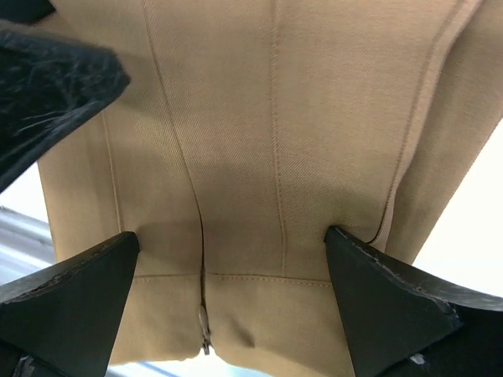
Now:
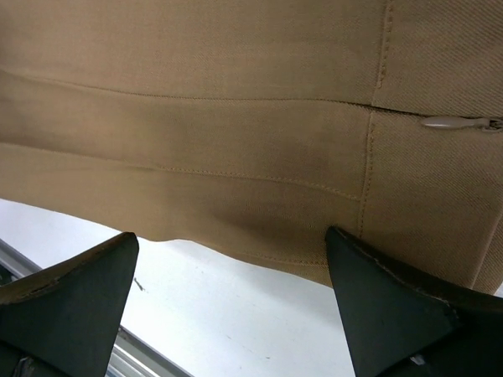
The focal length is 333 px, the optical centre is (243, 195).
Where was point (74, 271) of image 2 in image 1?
on the gripper
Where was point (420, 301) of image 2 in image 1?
on the gripper
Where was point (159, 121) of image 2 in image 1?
out of view
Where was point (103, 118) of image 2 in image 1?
out of view
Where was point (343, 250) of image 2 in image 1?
on the gripper
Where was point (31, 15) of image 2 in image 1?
out of view
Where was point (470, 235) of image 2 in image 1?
out of view
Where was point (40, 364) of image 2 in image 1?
on the gripper
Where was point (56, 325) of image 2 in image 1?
on the gripper
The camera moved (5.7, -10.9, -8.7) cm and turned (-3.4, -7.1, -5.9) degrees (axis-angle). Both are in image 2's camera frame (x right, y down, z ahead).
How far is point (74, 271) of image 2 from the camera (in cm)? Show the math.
Match in image 1: it moves with the camera, so can't triangulate
Depth by eye ≈ 9.6 cm
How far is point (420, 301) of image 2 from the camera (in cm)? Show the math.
Match in image 1: it moves with the camera, so can't triangulate
Depth by eye ≈ 7.2 cm
